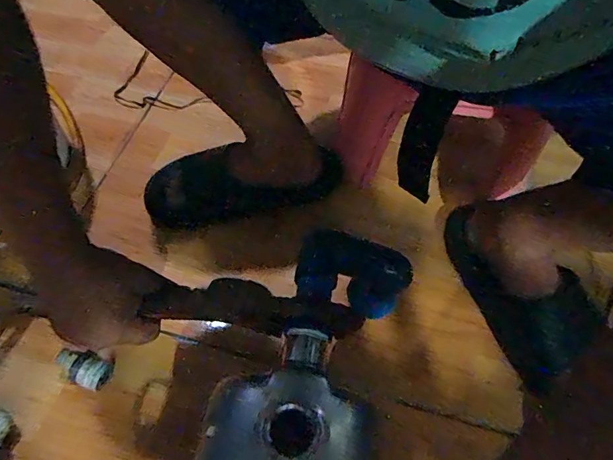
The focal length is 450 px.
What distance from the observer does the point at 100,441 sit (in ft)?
1.54

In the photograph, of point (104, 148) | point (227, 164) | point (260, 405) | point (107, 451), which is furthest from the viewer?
point (104, 148)

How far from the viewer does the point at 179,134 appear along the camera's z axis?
2.311ft

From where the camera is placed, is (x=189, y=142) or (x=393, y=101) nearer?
(x=393, y=101)

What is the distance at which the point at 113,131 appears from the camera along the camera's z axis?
0.69m

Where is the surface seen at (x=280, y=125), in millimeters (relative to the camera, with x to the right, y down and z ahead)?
(-34, -134, 576)

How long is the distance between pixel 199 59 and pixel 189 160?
0.16m

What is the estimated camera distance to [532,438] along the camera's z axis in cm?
46.7

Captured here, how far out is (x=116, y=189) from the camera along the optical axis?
25.65 inches

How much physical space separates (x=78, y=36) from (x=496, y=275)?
76.3cm

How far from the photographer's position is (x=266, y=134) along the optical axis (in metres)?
0.57

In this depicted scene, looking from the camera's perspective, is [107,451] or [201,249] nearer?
[107,451]

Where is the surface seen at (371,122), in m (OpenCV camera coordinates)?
(0.082, -0.136, 0.571)

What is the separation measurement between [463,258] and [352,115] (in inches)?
9.18

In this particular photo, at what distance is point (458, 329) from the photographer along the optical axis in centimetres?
54.4

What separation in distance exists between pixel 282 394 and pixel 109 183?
1.476ft

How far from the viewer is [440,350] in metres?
0.54

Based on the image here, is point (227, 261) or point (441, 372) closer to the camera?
point (441, 372)

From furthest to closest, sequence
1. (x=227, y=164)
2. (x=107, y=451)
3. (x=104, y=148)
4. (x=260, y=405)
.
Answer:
1. (x=104, y=148)
2. (x=227, y=164)
3. (x=107, y=451)
4. (x=260, y=405)

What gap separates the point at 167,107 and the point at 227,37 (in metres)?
0.26

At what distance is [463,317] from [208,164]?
1.250 feet

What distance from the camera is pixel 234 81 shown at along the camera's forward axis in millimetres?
528

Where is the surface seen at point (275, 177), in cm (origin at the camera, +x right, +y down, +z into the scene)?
(-4.2, -6.9, 59.7)
